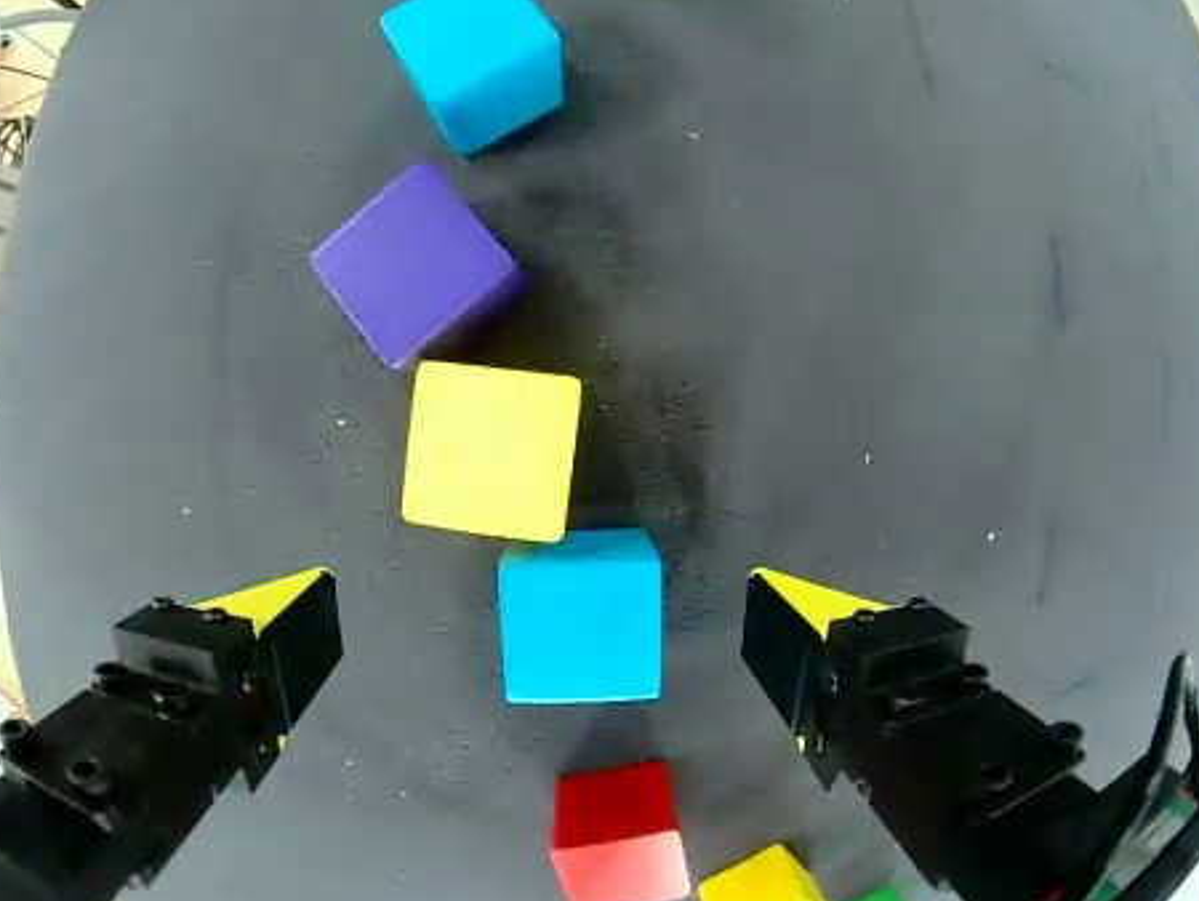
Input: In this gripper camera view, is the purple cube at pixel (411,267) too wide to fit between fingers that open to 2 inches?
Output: No
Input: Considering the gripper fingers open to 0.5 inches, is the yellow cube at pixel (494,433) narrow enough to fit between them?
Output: No
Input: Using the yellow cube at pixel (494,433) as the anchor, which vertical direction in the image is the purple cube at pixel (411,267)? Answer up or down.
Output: up
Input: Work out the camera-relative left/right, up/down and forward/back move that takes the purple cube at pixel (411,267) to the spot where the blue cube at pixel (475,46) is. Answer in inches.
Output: right: 0.4, up: 1.8 and forward: 0.0
